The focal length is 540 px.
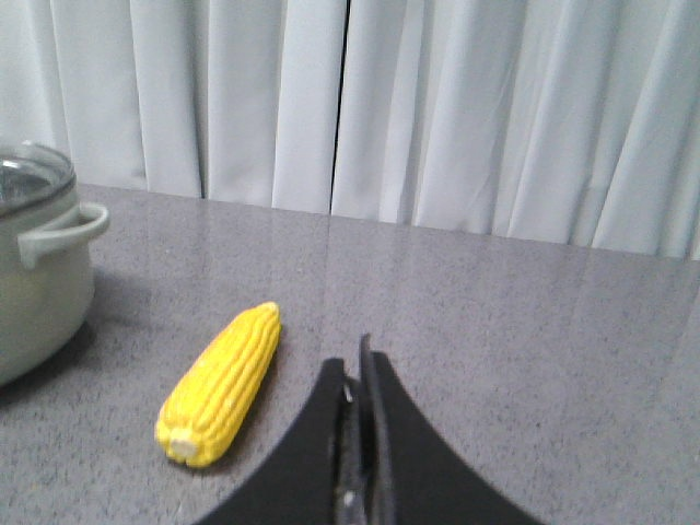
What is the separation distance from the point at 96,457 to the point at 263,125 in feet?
1.780

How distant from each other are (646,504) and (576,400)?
10.4cm

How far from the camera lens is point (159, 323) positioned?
0.498 meters

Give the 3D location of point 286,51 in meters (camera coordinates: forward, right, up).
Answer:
(0.732, -0.082, 0.268)

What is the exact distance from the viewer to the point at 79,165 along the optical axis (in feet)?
2.739

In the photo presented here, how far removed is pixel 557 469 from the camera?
37.8 centimetres

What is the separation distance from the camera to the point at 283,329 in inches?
20.04

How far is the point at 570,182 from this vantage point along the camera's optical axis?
0.756m

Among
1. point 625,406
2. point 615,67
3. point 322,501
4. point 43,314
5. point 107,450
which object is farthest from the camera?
point 615,67

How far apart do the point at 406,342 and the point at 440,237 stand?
288mm

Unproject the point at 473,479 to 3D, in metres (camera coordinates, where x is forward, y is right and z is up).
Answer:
(0.070, 0.016, -0.030)

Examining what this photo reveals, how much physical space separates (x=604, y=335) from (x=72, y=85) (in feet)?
2.520

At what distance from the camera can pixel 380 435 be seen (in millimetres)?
82

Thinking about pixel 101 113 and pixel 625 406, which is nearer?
pixel 625 406

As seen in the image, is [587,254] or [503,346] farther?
[587,254]

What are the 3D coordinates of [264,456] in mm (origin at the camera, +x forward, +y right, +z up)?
(364, -56, -139)

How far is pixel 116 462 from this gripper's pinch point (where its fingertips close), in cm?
29.4

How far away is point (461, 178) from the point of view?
770mm

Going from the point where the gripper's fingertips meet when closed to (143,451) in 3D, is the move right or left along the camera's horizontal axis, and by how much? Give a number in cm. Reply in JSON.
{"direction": "left", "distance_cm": 13.7}

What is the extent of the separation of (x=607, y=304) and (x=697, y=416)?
0.188 metres

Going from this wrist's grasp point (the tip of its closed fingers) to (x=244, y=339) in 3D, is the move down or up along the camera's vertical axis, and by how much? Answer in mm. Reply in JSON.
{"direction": "down", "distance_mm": 36}

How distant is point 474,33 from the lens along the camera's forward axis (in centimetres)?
69.0

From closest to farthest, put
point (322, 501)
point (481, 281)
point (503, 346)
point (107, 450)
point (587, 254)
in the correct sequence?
point (322, 501), point (107, 450), point (503, 346), point (481, 281), point (587, 254)

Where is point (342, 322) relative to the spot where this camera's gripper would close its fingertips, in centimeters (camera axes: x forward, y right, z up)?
(41.4, -0.7, -3.9)

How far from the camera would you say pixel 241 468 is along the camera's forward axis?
354 mm

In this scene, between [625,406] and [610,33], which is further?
[610,33]

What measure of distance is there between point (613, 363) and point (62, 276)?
0.479 m
